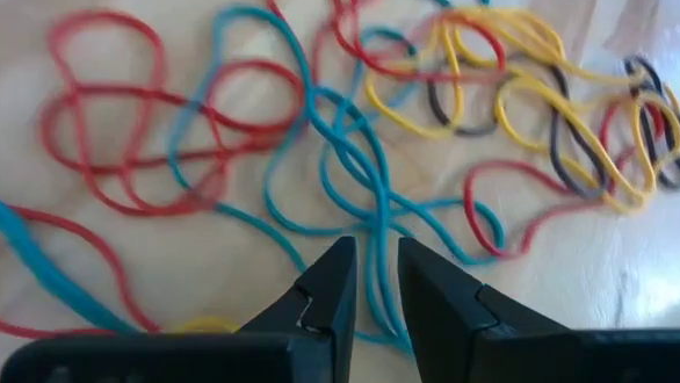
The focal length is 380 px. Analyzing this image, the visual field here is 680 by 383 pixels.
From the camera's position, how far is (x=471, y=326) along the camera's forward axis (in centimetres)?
6.2

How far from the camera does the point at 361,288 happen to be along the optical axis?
0.393ft

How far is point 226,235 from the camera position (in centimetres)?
11.4

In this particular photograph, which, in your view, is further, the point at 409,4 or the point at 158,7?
the point at 409,4

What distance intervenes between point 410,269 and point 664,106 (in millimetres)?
194

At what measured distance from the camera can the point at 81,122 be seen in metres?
0.114

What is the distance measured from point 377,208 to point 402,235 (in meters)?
0.013

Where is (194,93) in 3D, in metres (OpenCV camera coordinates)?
(-0.049, -0.033, 0.128)

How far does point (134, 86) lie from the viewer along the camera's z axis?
0.123 m

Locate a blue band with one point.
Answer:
(375, 236)

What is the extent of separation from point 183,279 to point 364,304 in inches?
2.12

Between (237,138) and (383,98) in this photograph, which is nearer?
(237,138)

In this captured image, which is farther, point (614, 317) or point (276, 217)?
point (614, 317)

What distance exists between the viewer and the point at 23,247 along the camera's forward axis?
0.096m

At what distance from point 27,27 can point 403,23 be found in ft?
0.451

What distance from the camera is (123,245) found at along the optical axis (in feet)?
0.346

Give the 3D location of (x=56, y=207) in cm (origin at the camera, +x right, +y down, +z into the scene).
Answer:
(-7.7, 0.4, 10.4)

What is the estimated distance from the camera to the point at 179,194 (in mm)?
114
